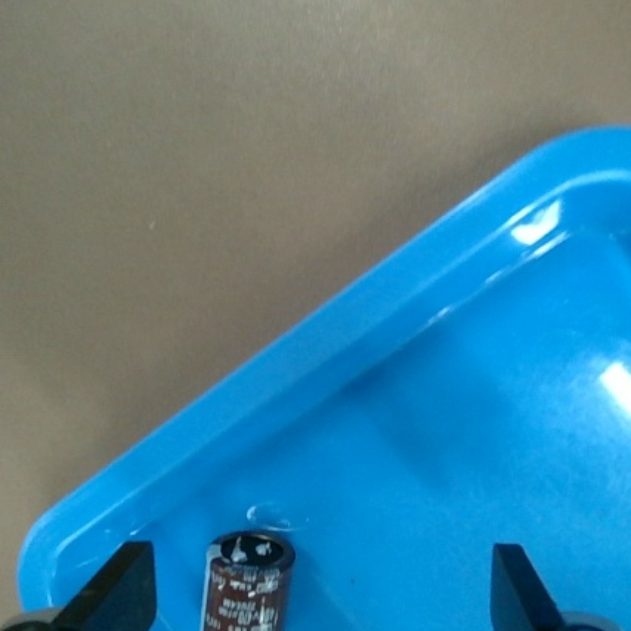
Operator: If the gripper moves 10 mm in the direction it points, is it still short of the capacitor, or not? Reply YES or NO.
Robot: YES
Operator: Before grasping the capacitor, what lateral and vertical alignment move is needed, in mm? Tell me briefly.
Robot: 27 mm to the left and 22 mm down to line up with the capacitor.
